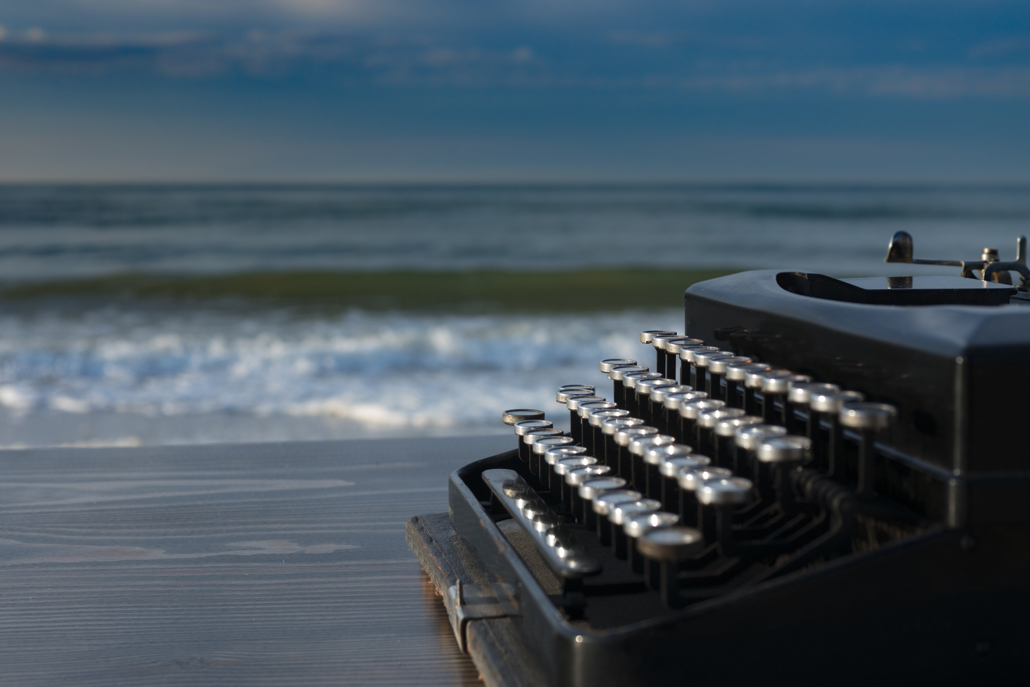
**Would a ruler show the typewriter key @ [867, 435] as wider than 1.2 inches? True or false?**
False

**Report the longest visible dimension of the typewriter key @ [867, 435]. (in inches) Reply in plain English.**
Roughly 0.9 inches.

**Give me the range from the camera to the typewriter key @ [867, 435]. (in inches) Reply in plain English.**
Maybe 13.8 inches.

